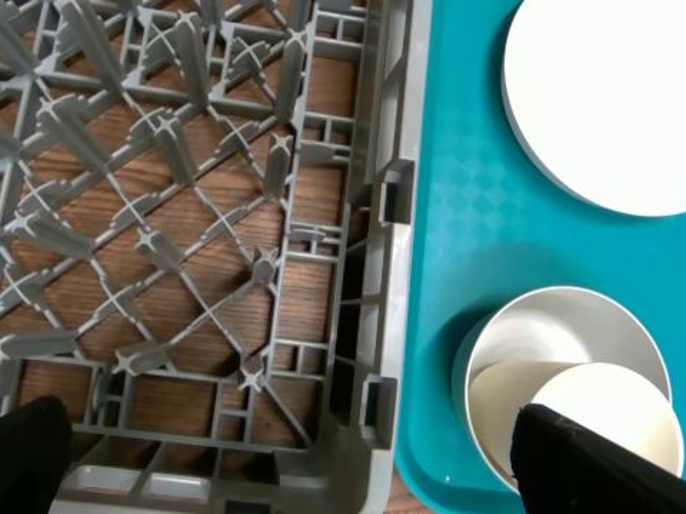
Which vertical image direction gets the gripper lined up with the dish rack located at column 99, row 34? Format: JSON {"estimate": "up"}
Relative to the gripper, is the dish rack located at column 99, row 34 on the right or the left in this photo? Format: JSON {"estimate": "left"}
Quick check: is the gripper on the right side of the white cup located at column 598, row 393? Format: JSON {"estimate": false}
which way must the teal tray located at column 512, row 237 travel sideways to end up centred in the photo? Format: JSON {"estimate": "left"}
